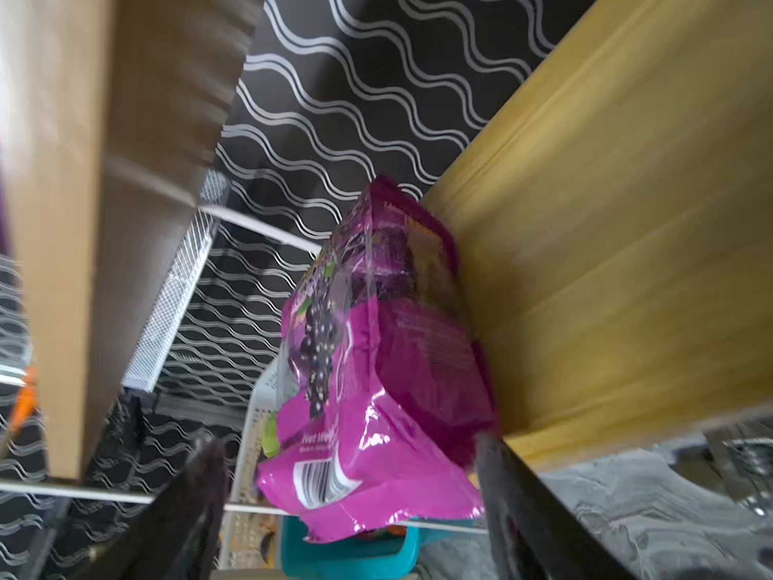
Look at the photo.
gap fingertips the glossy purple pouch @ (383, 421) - 0.03 m
